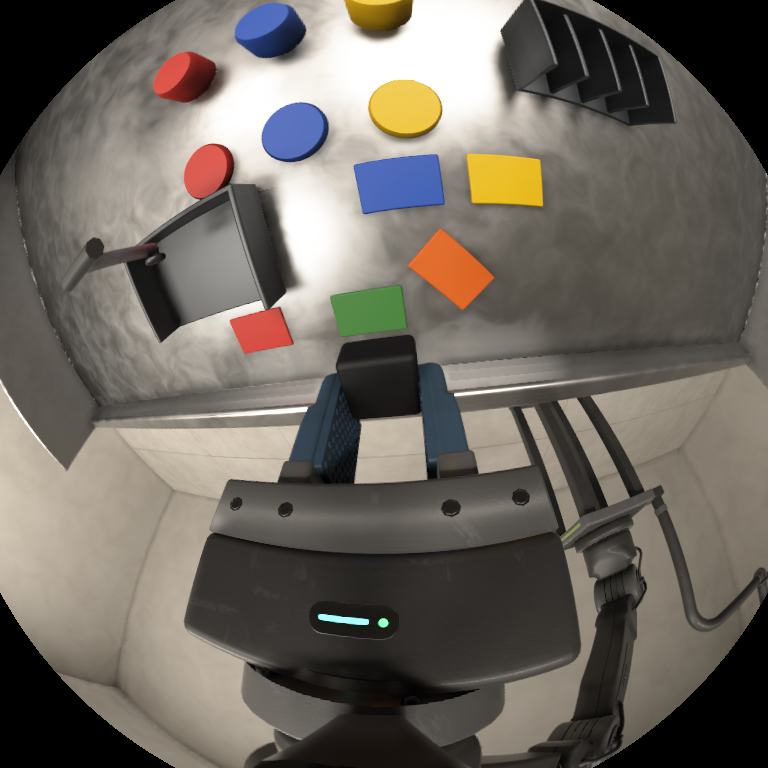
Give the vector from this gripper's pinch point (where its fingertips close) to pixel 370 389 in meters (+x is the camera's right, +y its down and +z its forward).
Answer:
(-0.007, -0.005, -0.019)

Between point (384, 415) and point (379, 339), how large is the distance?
35 mm

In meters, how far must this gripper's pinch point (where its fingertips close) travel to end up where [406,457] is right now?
1.626

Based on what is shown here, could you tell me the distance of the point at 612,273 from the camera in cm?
25.1

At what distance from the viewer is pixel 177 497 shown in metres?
2.552

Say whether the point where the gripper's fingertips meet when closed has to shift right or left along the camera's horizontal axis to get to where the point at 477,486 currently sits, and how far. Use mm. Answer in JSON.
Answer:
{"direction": "right", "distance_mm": 22}

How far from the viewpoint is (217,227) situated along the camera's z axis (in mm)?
243

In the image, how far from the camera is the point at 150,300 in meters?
0.267

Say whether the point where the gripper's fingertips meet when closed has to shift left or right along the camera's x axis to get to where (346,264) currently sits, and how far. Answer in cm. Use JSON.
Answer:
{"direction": "left", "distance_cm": 4.6}

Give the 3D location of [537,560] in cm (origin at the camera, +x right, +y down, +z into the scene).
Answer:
(3.3, 3.8, 4.1)

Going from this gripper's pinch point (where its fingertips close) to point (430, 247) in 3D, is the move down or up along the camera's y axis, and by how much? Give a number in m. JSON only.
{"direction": "up", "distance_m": 0.159}

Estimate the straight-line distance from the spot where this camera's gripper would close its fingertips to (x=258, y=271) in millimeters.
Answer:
216

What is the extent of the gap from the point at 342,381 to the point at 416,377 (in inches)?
1.22

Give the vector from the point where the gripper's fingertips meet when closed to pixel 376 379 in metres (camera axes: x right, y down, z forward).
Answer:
(-0.005, -0.009, -0.023)

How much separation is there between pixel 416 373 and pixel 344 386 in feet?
0.102

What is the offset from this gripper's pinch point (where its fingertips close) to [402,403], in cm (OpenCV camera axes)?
(0.7, 0.2, -1.5)

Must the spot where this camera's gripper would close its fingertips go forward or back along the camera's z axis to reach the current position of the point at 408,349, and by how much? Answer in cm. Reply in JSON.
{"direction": "back", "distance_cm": 2.7}

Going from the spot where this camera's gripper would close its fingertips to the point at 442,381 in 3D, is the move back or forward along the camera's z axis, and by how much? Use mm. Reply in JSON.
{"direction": "back", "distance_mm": 27}

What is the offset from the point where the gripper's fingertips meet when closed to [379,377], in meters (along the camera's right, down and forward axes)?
(-0.003, -0.010, -0.024)

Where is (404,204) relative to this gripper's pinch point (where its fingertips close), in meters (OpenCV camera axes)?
(0.020, -0.198, 0.104)
